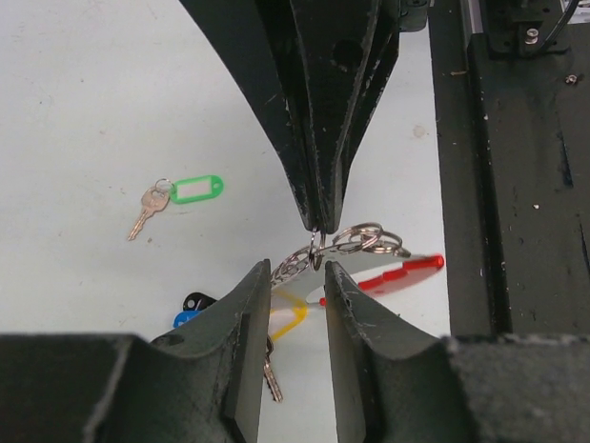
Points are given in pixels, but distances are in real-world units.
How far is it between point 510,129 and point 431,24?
0.150 m

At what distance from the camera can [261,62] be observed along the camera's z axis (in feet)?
0.326

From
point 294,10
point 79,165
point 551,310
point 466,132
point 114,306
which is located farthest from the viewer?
point 79,165

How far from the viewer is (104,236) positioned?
1.085 feet

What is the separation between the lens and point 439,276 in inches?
11.31

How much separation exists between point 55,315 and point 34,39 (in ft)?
1.076

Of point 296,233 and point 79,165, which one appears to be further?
point 79,165

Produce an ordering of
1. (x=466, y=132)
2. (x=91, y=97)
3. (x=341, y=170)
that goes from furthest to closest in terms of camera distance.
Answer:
1. (x=91, y=97)
2. (x=466, y=132)
3. (x=341, y=170)

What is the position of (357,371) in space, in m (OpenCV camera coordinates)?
(0.011, 0.025, 0.063)

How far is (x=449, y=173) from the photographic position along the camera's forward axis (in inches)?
12.74

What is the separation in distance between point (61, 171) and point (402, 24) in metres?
0.349

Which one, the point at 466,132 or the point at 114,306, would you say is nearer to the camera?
the point at 114,306

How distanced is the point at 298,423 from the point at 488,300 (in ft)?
0.555

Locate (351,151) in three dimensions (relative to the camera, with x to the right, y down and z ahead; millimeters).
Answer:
(23, -29, 151)

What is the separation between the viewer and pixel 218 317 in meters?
0.089

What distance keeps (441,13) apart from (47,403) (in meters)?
0.467

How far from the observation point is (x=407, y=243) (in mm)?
299

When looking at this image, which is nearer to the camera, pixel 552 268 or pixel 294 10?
pixel 294 10

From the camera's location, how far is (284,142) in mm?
120

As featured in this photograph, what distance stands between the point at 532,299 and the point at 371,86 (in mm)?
223

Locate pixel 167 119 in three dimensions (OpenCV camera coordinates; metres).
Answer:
(-0.126, -0.101, 0.368)

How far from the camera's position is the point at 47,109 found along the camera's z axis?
39.1cm

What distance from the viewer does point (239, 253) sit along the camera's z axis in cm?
31.1
